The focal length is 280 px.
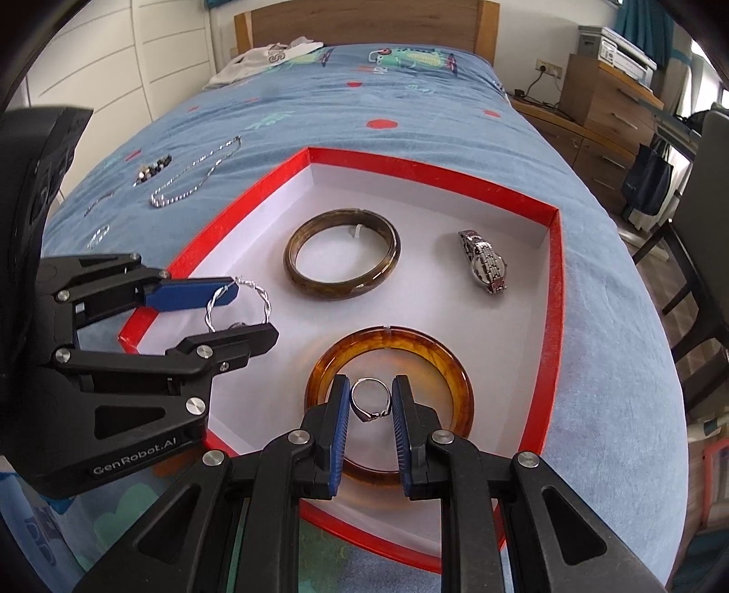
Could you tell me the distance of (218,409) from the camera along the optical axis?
4.86 inches

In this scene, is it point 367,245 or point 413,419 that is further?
point 367,245

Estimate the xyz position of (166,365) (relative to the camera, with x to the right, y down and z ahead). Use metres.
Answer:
(-0.073, 0.020, 0.080)

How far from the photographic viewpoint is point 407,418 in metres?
0.084

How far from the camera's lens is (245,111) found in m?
0.429

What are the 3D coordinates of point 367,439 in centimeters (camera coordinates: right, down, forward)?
(-0.1, 5.5, 11.3)

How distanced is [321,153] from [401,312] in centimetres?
15.0

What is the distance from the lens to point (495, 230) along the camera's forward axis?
0.588ft

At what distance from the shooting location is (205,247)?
155 mm

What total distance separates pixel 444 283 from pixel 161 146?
583mm

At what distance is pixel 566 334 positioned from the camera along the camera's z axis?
13.8 cm

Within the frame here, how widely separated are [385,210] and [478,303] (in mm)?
99

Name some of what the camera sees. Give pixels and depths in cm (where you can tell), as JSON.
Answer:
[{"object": "watch", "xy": [485, 267], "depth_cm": 15.6}, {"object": "amber bangle", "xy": [460, 403]}]

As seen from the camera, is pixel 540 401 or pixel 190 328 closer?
pixel 540 401

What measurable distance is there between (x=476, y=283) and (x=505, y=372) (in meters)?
0.058

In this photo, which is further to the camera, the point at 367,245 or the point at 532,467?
the point at 367,245

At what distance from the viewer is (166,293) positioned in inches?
4.63

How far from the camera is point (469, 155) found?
0.864 ft
